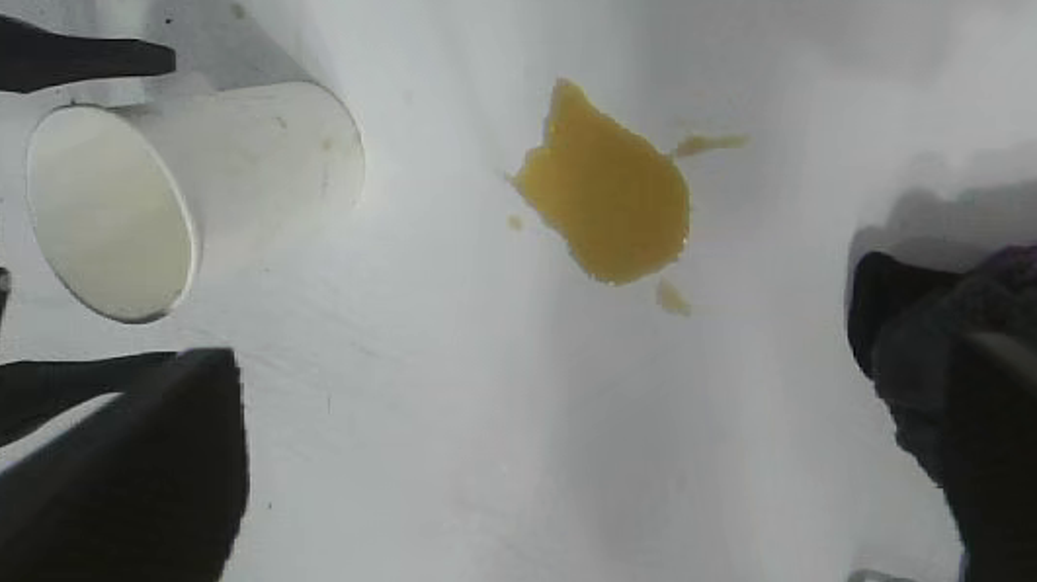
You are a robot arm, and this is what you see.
- Does the cup fit in 0.03 m of space side to side? (Y/N)
= N
- I'm curious how wide the stain near (596,180) is. Measure in m. Digits only.
= 0.051
- Estimate the distance that separates the cup near (120,213) and the stain near (596,180). Measure in m. Digits only.
= 0.142
